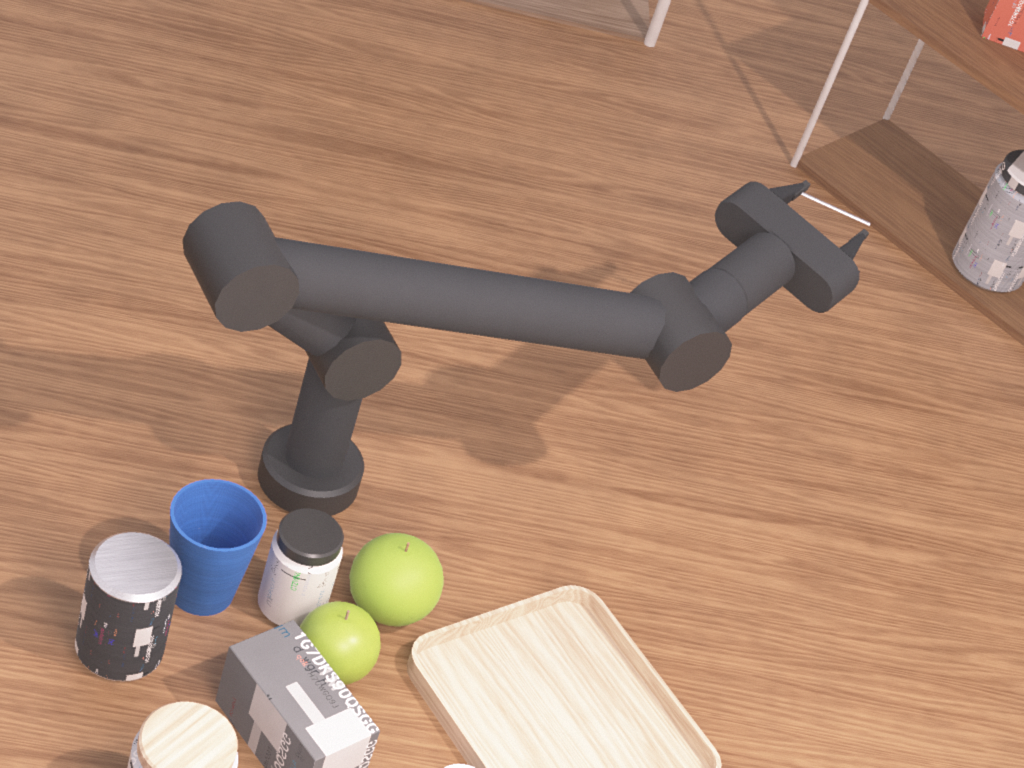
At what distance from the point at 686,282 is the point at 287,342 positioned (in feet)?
1.436

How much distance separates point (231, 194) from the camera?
2.218 meters

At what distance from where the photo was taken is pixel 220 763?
1.573 m

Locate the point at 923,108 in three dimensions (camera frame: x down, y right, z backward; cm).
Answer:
(-35.6, 53.1, -269.7)

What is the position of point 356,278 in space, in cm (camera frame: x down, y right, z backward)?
(-8.6, -12.7, -171.0)

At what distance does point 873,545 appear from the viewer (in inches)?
81.79

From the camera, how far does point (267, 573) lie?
1.787m

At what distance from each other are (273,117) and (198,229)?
0.667 meters

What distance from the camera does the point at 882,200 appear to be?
250.1cm

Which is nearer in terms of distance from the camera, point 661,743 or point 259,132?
point 661,743

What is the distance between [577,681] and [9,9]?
3.464 feet

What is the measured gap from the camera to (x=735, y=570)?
2003 millimetres

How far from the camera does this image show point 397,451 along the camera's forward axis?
6.573ft

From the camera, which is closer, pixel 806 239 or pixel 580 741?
pixel 580 741

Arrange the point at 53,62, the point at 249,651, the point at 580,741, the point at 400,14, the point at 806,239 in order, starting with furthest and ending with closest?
the point at 400,14, the point at 53,62, the point at 806,239, the point at 580,741, the point at 249,651

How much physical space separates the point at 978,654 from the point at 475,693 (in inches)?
20.36

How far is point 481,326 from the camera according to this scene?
69.46 inches
